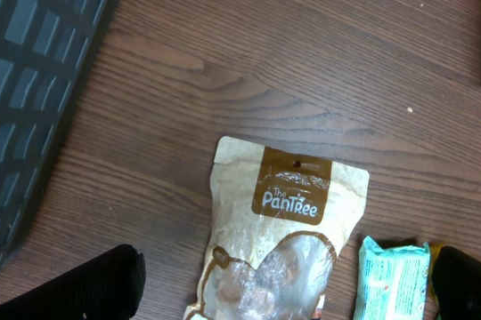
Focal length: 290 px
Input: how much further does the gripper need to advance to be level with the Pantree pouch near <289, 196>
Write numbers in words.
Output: sixteen centimetres
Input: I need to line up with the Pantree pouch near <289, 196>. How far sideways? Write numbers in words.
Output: right by one centimetre
